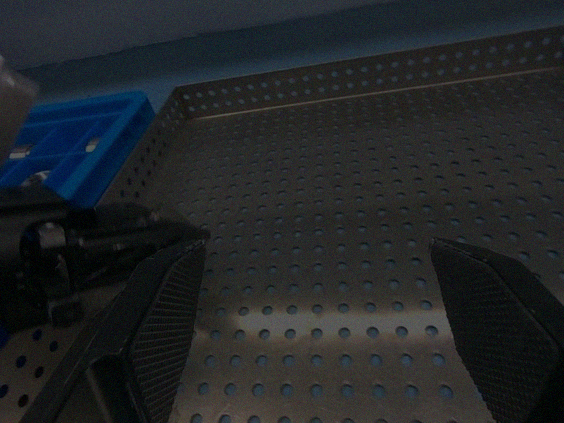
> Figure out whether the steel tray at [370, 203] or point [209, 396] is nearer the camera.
point [209, 396]
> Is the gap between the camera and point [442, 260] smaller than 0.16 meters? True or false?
true
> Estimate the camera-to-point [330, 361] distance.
0.199 meters
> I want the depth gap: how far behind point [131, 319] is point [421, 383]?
0.117 meters
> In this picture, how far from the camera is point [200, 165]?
0.374 meters
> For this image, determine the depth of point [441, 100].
0.353 meters
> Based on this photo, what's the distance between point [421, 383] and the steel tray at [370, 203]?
0.137 meters
